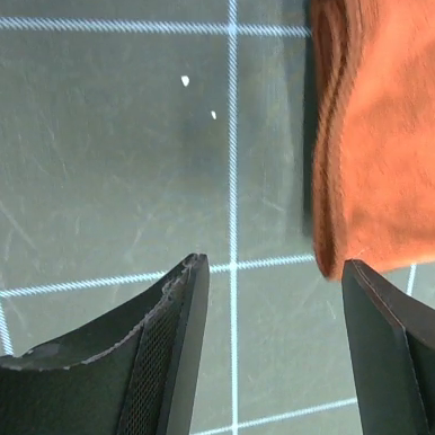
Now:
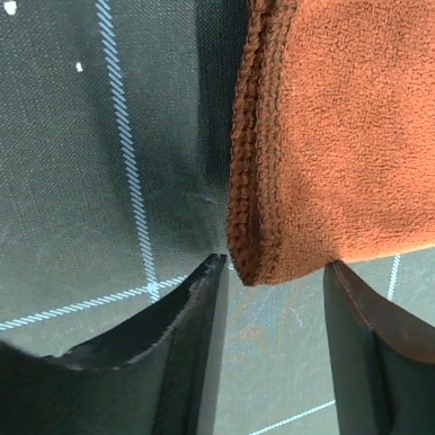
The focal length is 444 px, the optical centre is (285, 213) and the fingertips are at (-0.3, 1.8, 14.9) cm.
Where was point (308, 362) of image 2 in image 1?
[337, 354]
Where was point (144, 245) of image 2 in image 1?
[233, 234]
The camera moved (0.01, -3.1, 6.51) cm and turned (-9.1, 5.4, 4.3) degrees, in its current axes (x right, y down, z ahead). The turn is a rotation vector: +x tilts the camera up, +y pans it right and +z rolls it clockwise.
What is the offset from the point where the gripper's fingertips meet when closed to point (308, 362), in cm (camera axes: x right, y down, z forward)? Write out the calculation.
Match in image 1: (337, 354)
Lens distortion: small
With the camera's turn undone = (337, 354) rotated by (9.1, -5.4, -4.3) degrees = (301, 276)
Disparity in y = 276 - 362 = -86 px
Pixels from centre = 276 - 213 = 63 px
Depth = (focal length * move down - pixels from centre * move ahead) / disparity = (444 * (-3.1) - 63 * 6.51) / (-86) = (-1376.4 - 410.13) / (-86) = -1786.53 / (-86) = 20.8 cm
Right of the camera = (x - centre x) * depth / focal length = (308 - 285) * 20.8 / 444 = 1.1 cm
Down from the camera = (y - centre y) * depth / focal length = (362 - 213) * 20.8 / 444 = 7.0 cm
From the fingertips = (right, down, depth) - fingertips = (1.1, 7.0, 20.8) - (-0.3, 1.8, 14.9) = (1.4, 5.2, 5.9) cm
Between the fingers? no
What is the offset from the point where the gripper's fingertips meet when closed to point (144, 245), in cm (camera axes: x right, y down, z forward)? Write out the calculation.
Match in image 1: (233, 234)
Lens distortion: small
With the camera's turn undone = (233, 234) rotated by (9.1, -5.4, -4.3) degrees = (189, 169)
Disparity in y = 169 - 245 = -76 px
Pixels from centre = 169 - 213 = -44 px
Depth = (focal length * move down - pixels from centre * move ahead) / disparity = (444 * (-3.1) - (-44) * 6.51) / (-76) = (-1376.4 - (-286.44)) / (-76) = -1089.96 / (-76) = 14.3 cm
Right of the camera = (x - centre x) * depth / focal length = (144 - 285) * 14.3 / 444 = -4.5 cm
Down from the camera = (y - centre y) * depth / focal length = (245 - 213) * 14.3 / 444 = 1.0 cm
From the fingertips = (right, down, depth) - fingertips = (-4.5, 1.0, 14.3) - (-0.3, 1.8, 14.9) = (-4.2, -0.8, -0.6) cm
Between the fingers? maybe
